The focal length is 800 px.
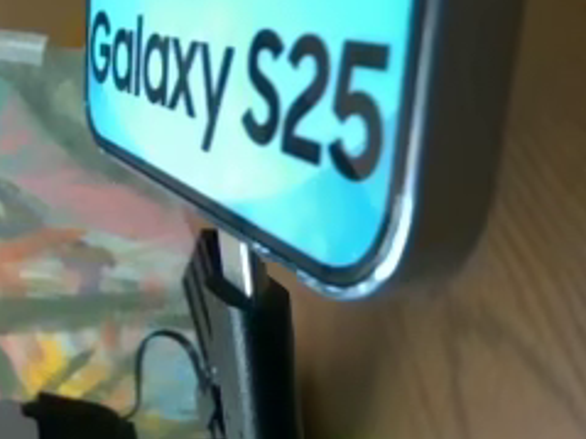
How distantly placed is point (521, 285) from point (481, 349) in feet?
0.12

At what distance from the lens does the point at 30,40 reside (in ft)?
2.85

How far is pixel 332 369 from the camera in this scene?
0.45 meters

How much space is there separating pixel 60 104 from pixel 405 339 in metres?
0.70

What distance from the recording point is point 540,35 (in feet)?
1.03

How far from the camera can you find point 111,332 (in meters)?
1.28

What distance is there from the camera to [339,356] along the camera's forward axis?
1.447ft

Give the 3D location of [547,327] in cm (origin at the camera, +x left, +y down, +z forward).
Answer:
(-9.5, 4.0, 30.1)

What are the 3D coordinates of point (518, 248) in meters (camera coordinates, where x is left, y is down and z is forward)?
(-0.088, 0.012, 0.317)

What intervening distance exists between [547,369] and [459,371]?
53 millimetres

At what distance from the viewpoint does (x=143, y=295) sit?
4.057ft

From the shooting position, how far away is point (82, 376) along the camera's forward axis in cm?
133.0

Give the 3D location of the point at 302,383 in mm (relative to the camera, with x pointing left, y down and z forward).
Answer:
(-5, 99, 480)

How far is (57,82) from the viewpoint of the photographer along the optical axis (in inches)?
37.24

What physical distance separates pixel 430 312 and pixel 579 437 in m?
0.10

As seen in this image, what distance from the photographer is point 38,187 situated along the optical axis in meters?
1.04
